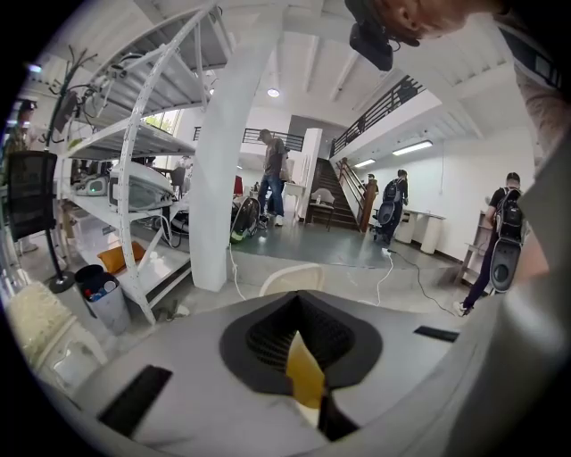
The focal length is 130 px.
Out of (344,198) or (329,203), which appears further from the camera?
(344,198)

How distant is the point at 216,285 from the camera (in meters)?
0.85

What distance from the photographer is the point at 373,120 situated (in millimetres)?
2670

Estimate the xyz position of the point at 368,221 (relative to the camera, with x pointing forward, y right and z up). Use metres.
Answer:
(2.688, 1.643, 0.083)

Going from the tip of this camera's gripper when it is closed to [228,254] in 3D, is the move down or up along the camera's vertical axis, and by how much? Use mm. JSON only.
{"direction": "down", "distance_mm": 166}

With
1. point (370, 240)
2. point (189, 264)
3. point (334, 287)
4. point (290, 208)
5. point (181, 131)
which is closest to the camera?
point (189, 264)

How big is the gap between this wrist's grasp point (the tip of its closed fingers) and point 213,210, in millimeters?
803

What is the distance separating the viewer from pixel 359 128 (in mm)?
3414

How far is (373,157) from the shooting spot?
12.284 feet

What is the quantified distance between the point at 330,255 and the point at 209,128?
4.326 feet

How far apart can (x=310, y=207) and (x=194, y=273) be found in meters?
2.00

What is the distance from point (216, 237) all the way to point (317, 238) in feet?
3.82

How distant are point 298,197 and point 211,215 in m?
2.11

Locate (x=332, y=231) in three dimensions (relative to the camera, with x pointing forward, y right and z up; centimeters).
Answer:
(223.5, 68.5, -10.2)

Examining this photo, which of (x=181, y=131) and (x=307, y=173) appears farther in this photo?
(x=181, y=131)

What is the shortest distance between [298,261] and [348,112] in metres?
7.25

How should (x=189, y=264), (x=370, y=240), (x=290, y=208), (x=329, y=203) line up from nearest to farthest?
(x=189, y=264) < (x=370, y=240) < (x=329, y=203) < (x=290, y=208)

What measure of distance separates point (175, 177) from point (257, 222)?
2.34 meters

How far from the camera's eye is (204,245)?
2.508 feet

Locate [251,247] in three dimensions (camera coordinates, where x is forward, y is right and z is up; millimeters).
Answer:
(1055, -332, -179)

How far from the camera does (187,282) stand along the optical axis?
2.667 feet

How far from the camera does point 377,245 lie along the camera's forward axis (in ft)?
6.10

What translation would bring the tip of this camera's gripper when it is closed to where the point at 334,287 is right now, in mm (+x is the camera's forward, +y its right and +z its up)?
(927, 342, -467)

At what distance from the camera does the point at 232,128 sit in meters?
0.70

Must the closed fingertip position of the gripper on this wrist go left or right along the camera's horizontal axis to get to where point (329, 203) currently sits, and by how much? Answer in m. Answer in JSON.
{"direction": "right", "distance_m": 0.671}

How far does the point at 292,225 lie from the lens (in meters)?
2.15

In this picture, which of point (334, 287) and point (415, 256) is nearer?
point (334, 287)
